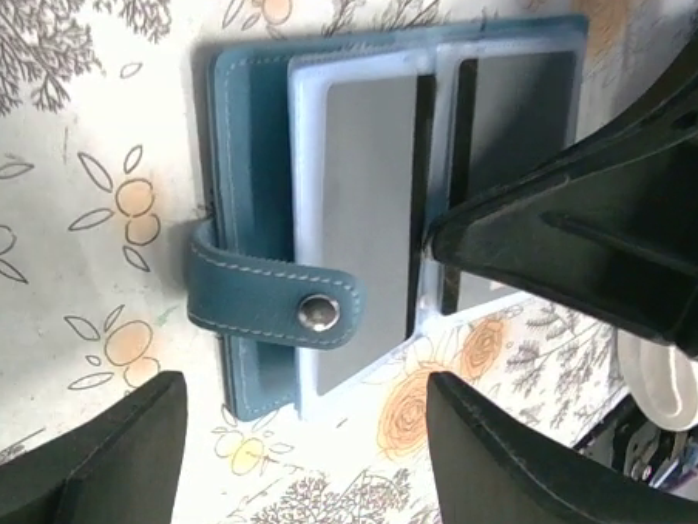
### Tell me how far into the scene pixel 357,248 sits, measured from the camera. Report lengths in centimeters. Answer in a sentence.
In this image, the depth of pixel 357,248 is roughly 19.1 centimeters.

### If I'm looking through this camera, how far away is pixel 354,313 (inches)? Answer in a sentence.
The distance between the lens and pixel 354,313 is 6.4 inches.

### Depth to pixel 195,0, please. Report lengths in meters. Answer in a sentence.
The distance from the camera to pixel 195,0 is 0.149 meters.

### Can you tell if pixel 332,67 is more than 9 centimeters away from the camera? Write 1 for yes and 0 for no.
1

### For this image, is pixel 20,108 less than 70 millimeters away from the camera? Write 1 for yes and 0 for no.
0

